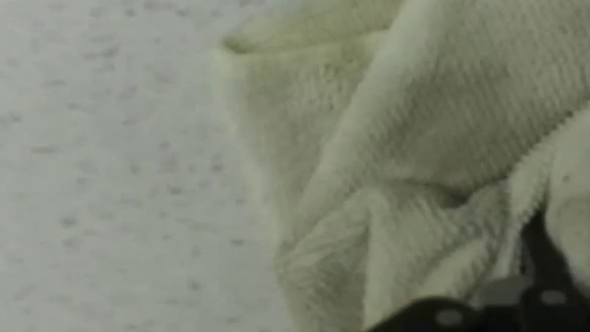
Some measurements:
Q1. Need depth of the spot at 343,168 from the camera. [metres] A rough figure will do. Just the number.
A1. 0.17

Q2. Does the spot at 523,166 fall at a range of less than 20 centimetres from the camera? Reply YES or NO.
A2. YES

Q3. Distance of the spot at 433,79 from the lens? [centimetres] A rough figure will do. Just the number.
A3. 16

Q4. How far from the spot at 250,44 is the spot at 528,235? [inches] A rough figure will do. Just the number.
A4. 3

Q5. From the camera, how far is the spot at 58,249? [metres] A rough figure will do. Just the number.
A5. 0.19

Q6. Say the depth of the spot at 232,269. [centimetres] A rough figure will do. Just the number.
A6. 18

